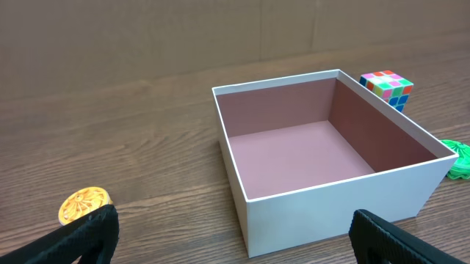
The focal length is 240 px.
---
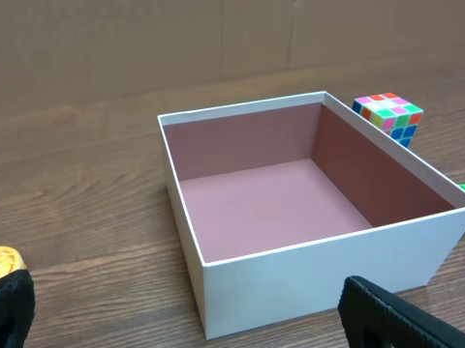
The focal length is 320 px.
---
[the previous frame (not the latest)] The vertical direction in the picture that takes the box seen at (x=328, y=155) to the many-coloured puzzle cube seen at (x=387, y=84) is up.
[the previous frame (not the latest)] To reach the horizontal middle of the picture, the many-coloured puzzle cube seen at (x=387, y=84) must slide left.
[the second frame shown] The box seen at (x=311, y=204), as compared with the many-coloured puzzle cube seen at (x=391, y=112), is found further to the left in the image.
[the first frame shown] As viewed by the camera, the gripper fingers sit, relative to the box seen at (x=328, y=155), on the left.
